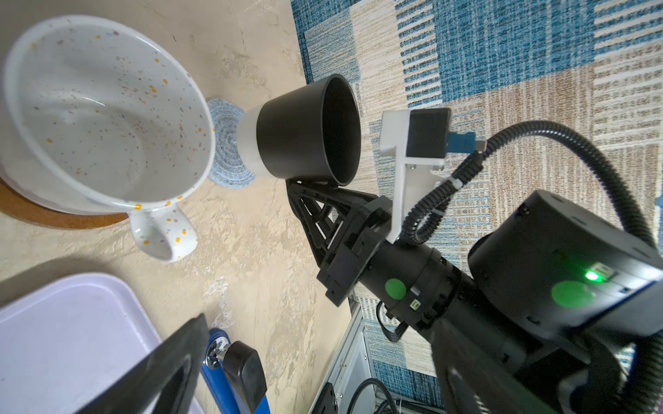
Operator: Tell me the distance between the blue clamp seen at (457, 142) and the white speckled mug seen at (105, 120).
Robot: 26.3 centimeters
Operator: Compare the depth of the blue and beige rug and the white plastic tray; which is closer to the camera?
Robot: the white plastic tray
